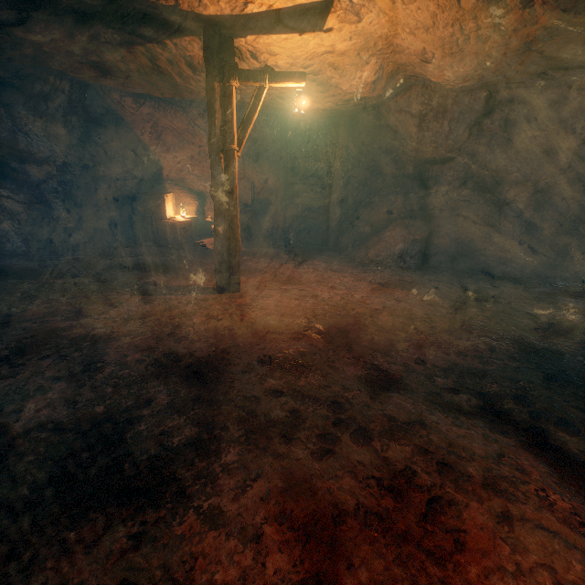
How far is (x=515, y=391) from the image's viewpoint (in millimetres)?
3516

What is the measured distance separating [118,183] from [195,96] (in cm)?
622

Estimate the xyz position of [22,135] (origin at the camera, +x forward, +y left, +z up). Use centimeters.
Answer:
(885, 817, 474)

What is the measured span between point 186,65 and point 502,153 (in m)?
8.48

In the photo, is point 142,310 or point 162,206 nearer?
point 142,310

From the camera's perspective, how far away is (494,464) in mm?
2533

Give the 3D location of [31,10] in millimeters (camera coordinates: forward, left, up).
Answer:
(4715, 4207, 4545)

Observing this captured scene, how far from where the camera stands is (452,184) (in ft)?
31.2

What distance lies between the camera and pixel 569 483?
2.53 meters

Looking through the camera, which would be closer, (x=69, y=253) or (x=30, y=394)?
(x=30, y=394)

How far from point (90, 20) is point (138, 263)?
5.12 m

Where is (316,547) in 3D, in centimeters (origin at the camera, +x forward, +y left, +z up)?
(204, -17, -178)

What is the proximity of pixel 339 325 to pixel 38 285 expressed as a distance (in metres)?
6.13

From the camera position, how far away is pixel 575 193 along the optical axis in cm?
881

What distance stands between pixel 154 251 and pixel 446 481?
9347 millimetres

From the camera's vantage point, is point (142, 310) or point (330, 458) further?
point (142, 310)

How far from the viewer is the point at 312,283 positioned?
7285mm

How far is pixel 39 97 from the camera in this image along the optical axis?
897 cm

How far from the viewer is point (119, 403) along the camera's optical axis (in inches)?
127

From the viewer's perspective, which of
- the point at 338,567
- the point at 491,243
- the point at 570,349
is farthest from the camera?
the point at 491,243

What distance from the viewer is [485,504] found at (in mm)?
2236

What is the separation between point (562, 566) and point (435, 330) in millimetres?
3460

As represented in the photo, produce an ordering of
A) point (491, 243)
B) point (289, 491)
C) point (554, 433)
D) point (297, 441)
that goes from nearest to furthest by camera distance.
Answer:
point (289, 491) < point (297, 441) < point (554, 433) < point (491, 243)
